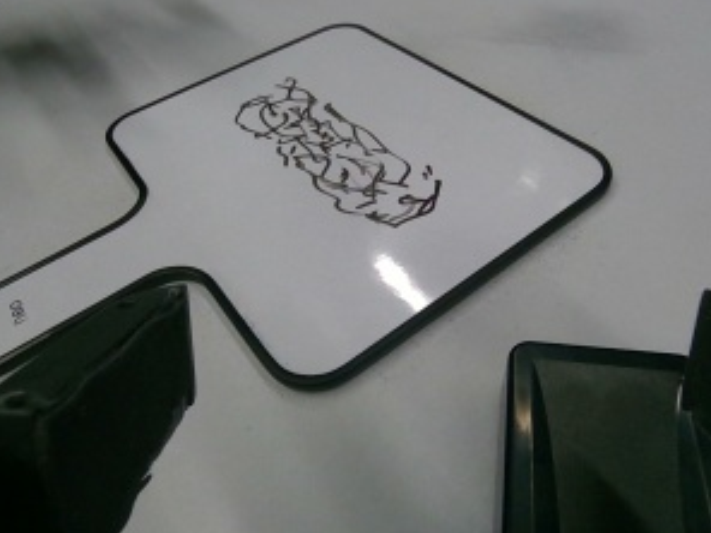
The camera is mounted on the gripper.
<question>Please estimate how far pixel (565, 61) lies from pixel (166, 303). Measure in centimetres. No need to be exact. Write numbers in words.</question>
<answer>twenty-six centimetres</answer>
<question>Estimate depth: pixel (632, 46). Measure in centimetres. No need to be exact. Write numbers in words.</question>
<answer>twenty-seven centimetres</answer>
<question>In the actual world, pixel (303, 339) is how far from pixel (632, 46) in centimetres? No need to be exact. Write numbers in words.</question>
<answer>twenty-four centimetres</answer>
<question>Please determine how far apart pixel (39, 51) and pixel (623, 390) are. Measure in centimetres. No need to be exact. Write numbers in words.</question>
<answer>forty-one centimetres</answer>
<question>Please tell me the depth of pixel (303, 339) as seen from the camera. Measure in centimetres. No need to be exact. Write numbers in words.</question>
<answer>eighteen centimetres</answer>
